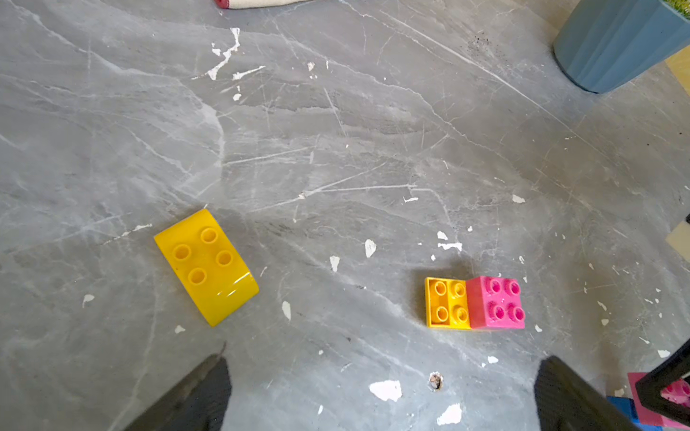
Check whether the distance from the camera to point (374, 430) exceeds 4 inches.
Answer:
yes
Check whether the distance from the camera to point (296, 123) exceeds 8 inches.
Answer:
yes
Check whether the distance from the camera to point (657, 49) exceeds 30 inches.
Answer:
no
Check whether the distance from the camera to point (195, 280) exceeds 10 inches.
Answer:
no
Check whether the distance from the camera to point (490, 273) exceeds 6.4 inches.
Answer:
yes
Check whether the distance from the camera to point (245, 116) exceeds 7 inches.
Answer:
yes
